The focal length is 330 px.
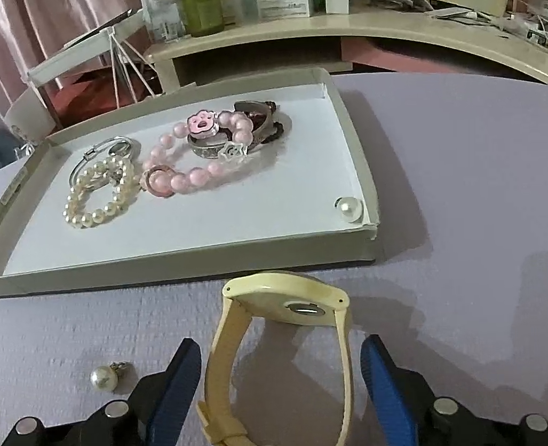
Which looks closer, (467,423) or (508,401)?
(467,423)

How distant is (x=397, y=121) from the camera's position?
0.777ft

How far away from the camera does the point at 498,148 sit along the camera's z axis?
0.202m

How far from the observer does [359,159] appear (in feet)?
0.580

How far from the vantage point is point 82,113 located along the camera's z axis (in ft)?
1.920

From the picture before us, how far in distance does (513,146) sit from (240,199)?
210mm

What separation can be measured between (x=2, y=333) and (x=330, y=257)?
21.6 cm

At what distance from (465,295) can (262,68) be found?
0.612m

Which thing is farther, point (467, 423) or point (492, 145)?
point (492, 145)

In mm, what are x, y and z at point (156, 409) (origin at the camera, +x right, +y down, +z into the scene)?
(-31, 47, 71)

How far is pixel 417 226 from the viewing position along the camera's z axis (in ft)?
0.537

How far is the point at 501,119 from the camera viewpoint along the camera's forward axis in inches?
9.04

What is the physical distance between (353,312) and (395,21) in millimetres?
634

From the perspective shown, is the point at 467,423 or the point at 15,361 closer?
the point at 467,423

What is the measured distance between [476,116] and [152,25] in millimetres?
613

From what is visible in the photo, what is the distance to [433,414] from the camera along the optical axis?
0.213 feet

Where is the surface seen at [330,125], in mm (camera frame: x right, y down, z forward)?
(42, -73, 237)

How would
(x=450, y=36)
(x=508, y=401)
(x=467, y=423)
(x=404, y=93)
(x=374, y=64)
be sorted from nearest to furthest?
(x=467, y=423) < (x=508, y=401) < (x=404, y=93) < (x=450, y=36) < (x=374, y=64)

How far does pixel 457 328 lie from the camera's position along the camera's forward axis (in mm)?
122

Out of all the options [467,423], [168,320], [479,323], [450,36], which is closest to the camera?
[467,423]

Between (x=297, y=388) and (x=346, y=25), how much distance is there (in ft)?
1.995

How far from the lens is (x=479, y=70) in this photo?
0.467 meters

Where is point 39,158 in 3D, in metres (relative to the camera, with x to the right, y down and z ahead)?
(-0.244, -0.074, 0.277)
